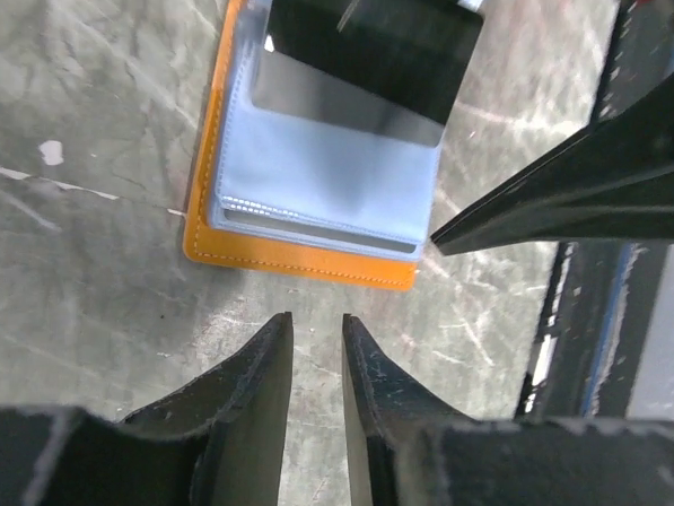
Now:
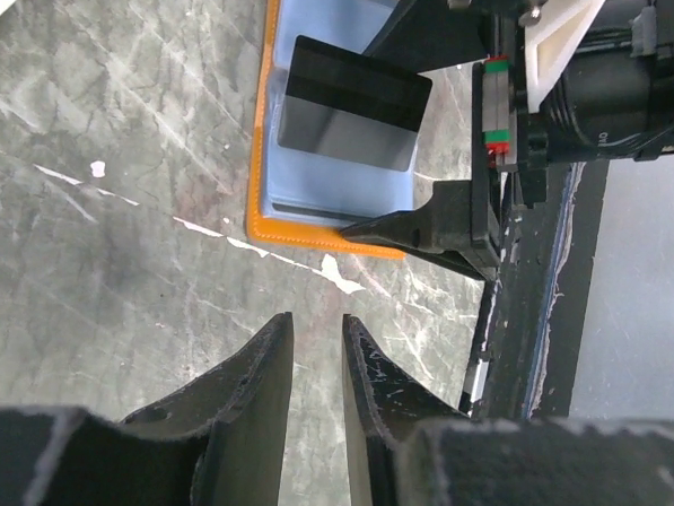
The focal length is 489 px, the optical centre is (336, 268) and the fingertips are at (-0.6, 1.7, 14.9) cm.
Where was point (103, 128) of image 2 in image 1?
[51, 89]
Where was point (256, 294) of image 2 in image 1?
[286, 297]
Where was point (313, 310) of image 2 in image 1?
[356, 306]
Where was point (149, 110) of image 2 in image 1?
[118, 54]
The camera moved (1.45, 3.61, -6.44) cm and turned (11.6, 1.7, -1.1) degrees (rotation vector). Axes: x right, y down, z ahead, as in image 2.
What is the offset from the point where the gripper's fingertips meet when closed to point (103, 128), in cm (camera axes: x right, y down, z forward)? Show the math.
In image 1: (51, 89)
Lens distortion: small
With the camera's turn undone = (51, 89) rotated by (-11.6, -1.7, 1.1) degrees = (49, 188)
Shift in y = 188 - 128 = 60 px
Pixels from centre = 188 - 268 = -80 px
Depth = (focal length * move down - pixels from centre * move ahead) / shift = (489 * 3.61 - (-80) * (-6.44)) / 60 = (1765.29 - 515.2) / 60 = 1250.09 / 60 = 20.8 cm
Right of the camera = (x - centre x) * depth / focal length = (103 - 336) * 20.8 / 489 = -9.9 cm
Down from the camera = (y - centre y) * depth / focal length = (128 - 268) * 20.8 / 489 = -6.0 cm
From the fingertips = (right, down, depth) - fingertips = (-9.9, -6.0, 20.8) - (-0.6, 1.7, 14.9) = (-9.3, -7.7, 5.9) cm
Between the fingers? no
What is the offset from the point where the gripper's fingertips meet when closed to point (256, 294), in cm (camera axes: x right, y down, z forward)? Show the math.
In image 1: (286, 297)
Lens distortion: small
With the camera's turn undone = (286, 297) rotated by (-11.6, -1.7, 1.1) degrees = (268, 398)
Shift in y = 398 - 294 = 104 px
Pixels from centre = 398 - 268 = 130 px
Depth = (focal length * move down - pixels from centre * move ahead) / shift = (489 * 3.61 - 130 * (-6.44)) / 104 = (1765.29 - (-837.2)) / 104 = 2602.49 / 104 = 25.0 cm
Right of the camera = (x - centre x) * depth / focal length = (256 - 336) * 25.0 / 489 = -4.1 cm
Down from the camera = (y - centre y) * depth / focal length = (294 - 268) * 25.0 / 489 = 1.3 cm
From the fingertips = (right, down, depth) - fingertips = (-4.1, 1.3, 25.0) - (-0.6, 1.7, 14.9) = (-3.5, -0.4, 10.1) cm
Between the fingers? no
